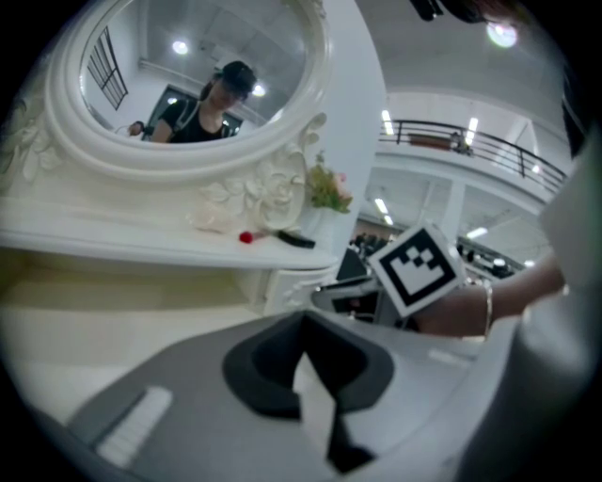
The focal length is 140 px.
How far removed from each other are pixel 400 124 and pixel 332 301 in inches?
149.46

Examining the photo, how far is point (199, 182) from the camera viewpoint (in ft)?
0.568

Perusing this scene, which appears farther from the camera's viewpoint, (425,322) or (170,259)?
(425,322)

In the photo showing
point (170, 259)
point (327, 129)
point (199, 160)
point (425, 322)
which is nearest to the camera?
point (170, 259)

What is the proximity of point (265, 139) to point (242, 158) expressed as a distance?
0.056 meters

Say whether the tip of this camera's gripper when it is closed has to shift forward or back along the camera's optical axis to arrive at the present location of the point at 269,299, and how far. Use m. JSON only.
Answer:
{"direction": "forward", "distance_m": 0.086}

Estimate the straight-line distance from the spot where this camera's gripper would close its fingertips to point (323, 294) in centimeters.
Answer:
8.8

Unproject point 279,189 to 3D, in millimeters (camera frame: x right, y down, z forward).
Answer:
(-44, -99, 263)

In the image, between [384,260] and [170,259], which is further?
[384,260]

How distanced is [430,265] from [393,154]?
3.085 meters

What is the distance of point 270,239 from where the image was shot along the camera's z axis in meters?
0.270

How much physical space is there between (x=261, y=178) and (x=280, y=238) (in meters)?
0.128

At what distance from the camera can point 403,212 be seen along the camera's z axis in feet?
11.378

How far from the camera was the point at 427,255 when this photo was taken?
0.097 m

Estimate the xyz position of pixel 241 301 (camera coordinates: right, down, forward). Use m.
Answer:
(-0.093, 0.093, 0.197)

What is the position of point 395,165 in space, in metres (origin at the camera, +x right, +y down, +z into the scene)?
(1.722, -1.405, 2.170)

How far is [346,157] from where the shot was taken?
0.499m

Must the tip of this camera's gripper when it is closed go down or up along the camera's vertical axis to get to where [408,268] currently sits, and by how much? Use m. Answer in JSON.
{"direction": "up", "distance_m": 0.029}

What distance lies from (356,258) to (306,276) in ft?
3.198

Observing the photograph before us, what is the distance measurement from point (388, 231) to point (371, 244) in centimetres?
114.9

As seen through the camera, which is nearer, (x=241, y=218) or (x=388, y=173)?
(x=241, y=218)

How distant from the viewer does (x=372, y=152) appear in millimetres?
685

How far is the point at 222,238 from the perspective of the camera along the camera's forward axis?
173 millimetres

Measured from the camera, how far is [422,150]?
1768mm

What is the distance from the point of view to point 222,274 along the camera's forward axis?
0.769ft

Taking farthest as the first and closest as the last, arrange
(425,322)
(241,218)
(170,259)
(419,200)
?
(419,200), (241,218), (425,322), (170,259)

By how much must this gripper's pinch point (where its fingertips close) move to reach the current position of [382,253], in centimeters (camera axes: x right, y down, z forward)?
(6.6, -4.1, 1.2)
